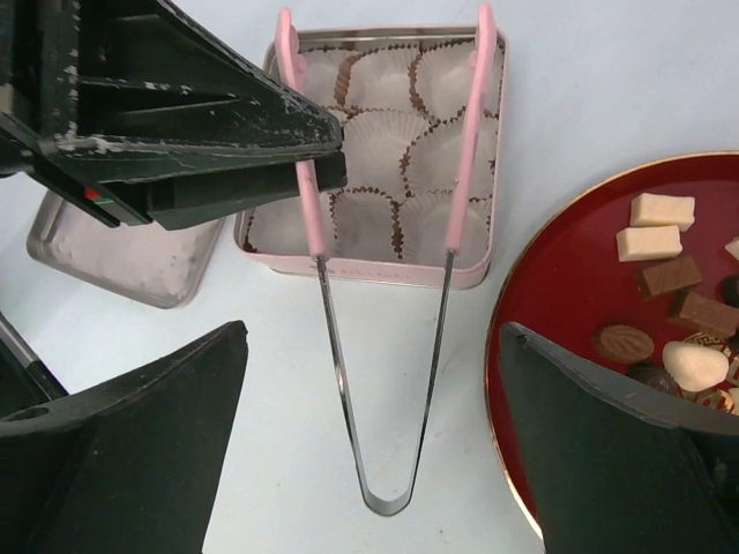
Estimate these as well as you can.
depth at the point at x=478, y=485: 304 mm
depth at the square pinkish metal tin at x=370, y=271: 315 mm
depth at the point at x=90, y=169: 137 mm
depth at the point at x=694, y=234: 305 mm
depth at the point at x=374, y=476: 319 mm
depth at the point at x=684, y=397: 287 mm
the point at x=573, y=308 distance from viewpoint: 312 mm
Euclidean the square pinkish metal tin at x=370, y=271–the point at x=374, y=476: 145 mm
